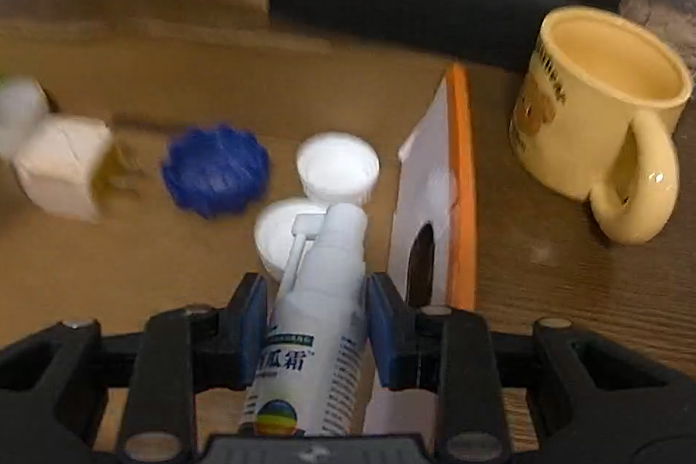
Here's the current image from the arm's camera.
Using only one horizontal arrow key, which one, right or left, walks a crosshair from the blue cap near <214, 169> onto the yellow mug?
right

Does the left half of the photo contain less or more of the blue cap near <214, 169> than the right half?
more

Is the yellow mug lost if only the left half of the frame is kept?
yes

